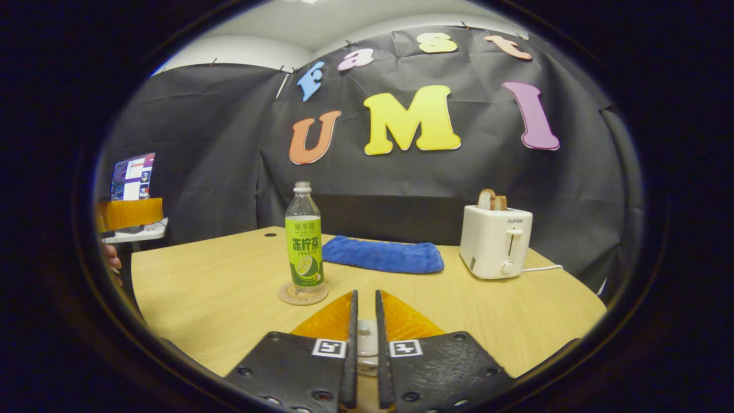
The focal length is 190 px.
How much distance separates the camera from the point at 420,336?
67 mm

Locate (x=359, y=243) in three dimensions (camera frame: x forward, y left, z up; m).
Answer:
(0.556, 0.032, -0.113)

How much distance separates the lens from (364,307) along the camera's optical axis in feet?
0.820

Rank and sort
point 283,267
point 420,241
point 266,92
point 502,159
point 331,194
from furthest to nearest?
point 266,92 → point 331,194 → point 420,241 → point 502,159 → point 283,267

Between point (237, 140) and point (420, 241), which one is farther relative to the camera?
point (237, 140)

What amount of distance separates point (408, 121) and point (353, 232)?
1.731 feet

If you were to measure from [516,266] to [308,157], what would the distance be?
92.1cm

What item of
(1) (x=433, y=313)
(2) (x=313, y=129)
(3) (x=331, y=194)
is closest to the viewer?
(1) (x=433, y=313)

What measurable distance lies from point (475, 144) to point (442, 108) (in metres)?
0.195

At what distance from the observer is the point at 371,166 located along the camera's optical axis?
67.3 centimetres

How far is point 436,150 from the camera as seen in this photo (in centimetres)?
55.9

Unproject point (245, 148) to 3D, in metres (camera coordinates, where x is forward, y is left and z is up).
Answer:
(0.899, 0.784, 0.448)

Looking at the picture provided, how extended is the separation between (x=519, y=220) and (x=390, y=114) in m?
0.616

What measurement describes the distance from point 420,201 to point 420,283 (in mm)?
336

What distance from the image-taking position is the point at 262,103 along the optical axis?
933 mm

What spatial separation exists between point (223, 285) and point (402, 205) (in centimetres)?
58.5

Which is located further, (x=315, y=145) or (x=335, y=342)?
(x=315, y=145)

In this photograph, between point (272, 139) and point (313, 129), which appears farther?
point (272, 139)

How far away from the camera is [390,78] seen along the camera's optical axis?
0.617m

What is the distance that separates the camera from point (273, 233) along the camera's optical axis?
0.729m

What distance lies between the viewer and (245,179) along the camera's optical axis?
92.1cm

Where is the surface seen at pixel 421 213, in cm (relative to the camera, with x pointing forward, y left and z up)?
(59.6, -17.5, -0.7)

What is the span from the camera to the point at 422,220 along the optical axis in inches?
23.52
